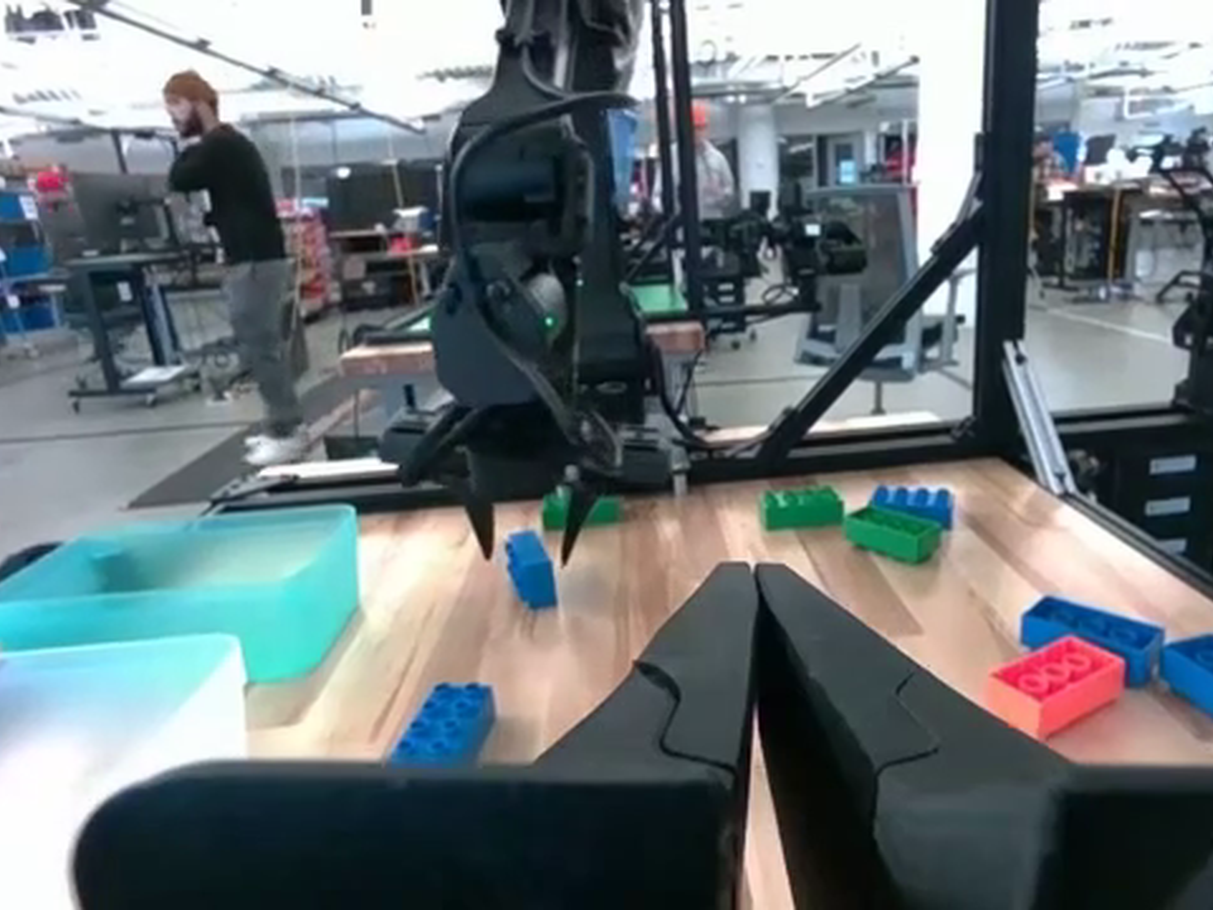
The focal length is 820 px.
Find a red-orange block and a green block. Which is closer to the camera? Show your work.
Red-orange block: at (1057, 683), depth ~ 38.7 cm
Green block: at (895, 534), depth ~ 57.3 cm
Comparison: 38.7 < 57.3
Answer: red-orange block
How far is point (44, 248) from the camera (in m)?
5.160
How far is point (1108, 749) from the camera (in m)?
0.370
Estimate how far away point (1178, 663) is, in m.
0.397
